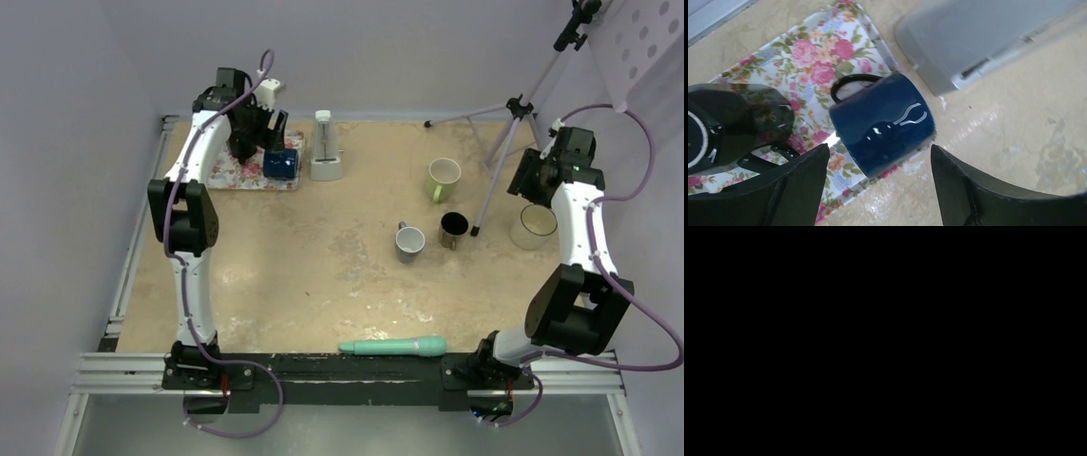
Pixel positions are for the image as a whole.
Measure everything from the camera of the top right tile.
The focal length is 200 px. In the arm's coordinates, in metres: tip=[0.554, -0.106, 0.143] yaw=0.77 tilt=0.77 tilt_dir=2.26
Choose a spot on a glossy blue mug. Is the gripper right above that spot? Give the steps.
Glossy blue mug: pixel (883, 124)
Spot straight below the gripper: (878, 139)
Gap right in the picture ≈ 0.005 m
Gap up in the picture ≈ 0.014 m
Picture right, in the arm's axes = (cos(yaw), sin(yaw)) = (cos(0.77), sin(0.77)) = (0.718, 0.696)
Picture up, in the arm's axes = (-sin(yaw), cos(yaw)) = (-0.696, 0.718)
Move = gap right × picture right + gap up × picture up = 0.005 × (0.718, 0.696) + 0.014 × (-0.696, 0.718) = (-0.006, 0.014) m
Goal = tip + move = (0.554, -0.106) + (-0.006, 0.014) = (0.548, -0.092) m
Distance to move = √((-0.006)² + 0.014²) = 0.015 m
Lined up (within 0.02 m)? 0.015 < 0.02, so yes
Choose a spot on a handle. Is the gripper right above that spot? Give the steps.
Handle: pixel (845, 84)
Spot straight below the gripper: (878, 139)
Gap right in the picture ≈ -0.040 m
Gap up in the picture ≈ 0.055 m
Picture right, in the arm's axes = (cos(yaw), sin(yaw)) = (cos(0.77), sin(0.77)) = (0.718, 0.696)
Picture up, in the arm's axes = (-sin(yaw), cos(yaw)) = (-0.696, 0.718)
Move = gap right × picture right + gap up × picture up = -0.040 × (0.718, 0.696) + 0.055 × (-0.696, 0.718) = (-0.067, 0.012) m
Goal = tip + move = (0.554, -0.106) + (-0.067, 0.012) = (0.487, -0.094) m
Distance to move = √((-0.067)² + 0.012²) = 0.068 m
Lined up (within 0.02 m)? 0.068 ≥ 0.02, so no
